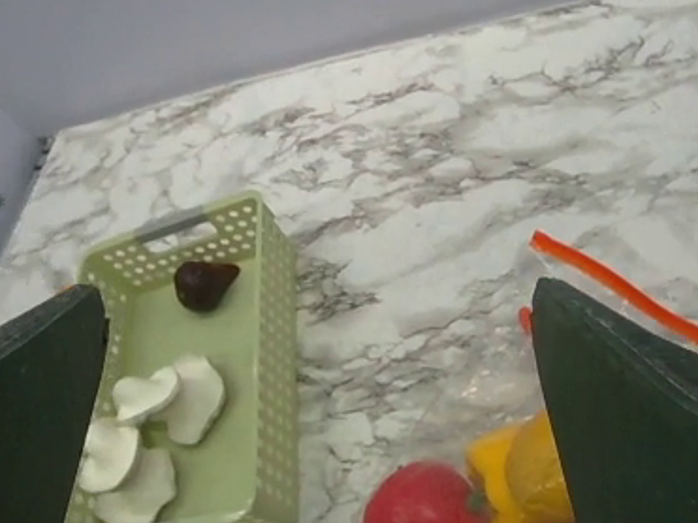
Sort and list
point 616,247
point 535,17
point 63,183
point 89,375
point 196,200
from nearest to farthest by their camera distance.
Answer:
1. point 89,375
2. point 616,247
3. point 535,17
4. point 196,200
5. point 63,183

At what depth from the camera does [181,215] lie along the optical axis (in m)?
0.698

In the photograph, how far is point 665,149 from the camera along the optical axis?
0.614m

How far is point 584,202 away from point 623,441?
550 millimetres

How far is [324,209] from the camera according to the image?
2.453 feet

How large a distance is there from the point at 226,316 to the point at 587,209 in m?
0.350

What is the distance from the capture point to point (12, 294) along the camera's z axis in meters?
0.897

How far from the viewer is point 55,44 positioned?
3.004ft

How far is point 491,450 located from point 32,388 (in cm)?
40.1

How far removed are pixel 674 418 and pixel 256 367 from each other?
50.4 cm

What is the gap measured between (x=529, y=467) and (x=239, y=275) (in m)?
0.396

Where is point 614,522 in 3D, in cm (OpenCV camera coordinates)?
(3.7, 3.7, 10.7)

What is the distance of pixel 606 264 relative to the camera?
58.6 centimetres

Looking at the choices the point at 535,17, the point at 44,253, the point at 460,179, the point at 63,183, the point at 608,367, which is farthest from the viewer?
the point at 63,183

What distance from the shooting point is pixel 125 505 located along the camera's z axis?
2.058ft

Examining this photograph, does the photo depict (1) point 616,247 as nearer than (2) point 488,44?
Yes

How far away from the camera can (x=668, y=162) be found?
60.6 centimetres

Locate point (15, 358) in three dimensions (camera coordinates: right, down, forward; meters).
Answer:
(-0.049, 0.014, 0.108)

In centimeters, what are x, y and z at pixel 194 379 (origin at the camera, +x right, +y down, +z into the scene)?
(-13.6, 10.3, 66.0)

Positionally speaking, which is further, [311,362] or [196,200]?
[196,200]

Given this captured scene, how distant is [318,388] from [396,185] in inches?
8.36

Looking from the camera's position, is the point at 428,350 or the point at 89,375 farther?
the point at 428,350

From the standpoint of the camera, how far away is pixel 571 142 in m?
0.660
